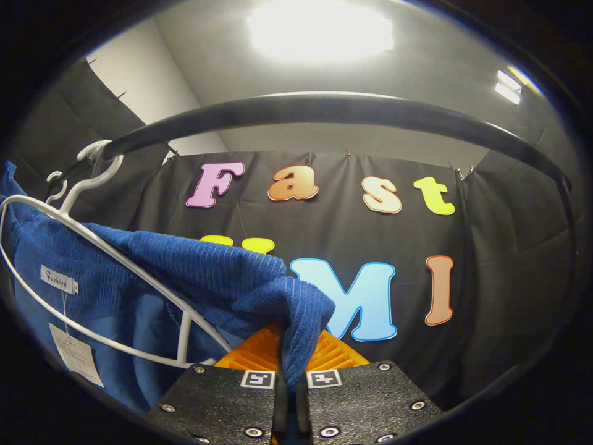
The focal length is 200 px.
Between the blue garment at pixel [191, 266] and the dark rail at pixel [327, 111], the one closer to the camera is the dark rail.
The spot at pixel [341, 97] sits 70mm from the camera.
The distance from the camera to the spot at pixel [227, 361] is 73mm.
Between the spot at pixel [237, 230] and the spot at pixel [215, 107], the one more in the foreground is the spot at pixel [215, 107].
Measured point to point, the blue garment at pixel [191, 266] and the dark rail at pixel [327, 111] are 126mm apart.
